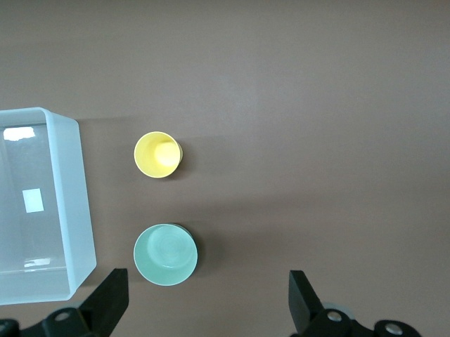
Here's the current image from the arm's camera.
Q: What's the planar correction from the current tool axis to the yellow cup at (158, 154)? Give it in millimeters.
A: 124 millimeters to the left, then 64 millimeters up
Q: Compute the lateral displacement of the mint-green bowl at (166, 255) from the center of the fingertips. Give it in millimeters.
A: 115 millimeters to the left
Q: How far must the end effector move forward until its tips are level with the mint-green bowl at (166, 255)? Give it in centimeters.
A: About 38.2 centimeters
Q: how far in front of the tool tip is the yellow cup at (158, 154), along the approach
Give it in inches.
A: About 14.8 inches
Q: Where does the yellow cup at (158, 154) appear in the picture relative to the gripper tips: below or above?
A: Above
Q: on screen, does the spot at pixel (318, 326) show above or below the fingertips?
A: Below
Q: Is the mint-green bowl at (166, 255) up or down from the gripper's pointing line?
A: Down
